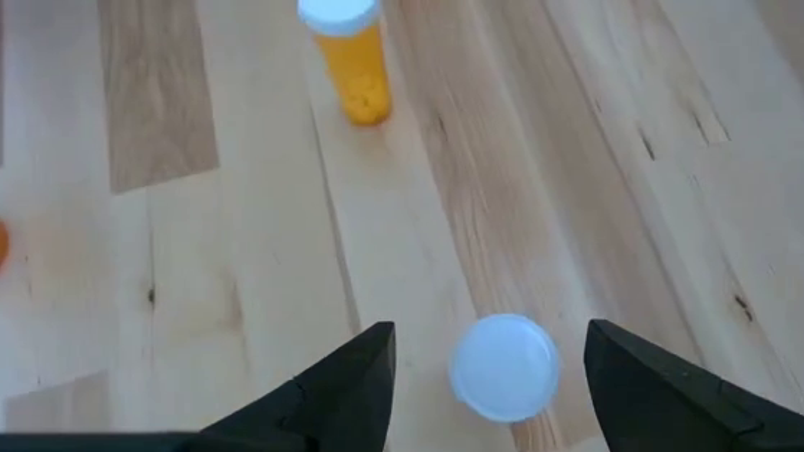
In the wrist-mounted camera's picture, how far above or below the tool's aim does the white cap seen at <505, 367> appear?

down by 0.8 cm

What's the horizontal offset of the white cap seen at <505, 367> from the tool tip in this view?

right by 0.3 cm

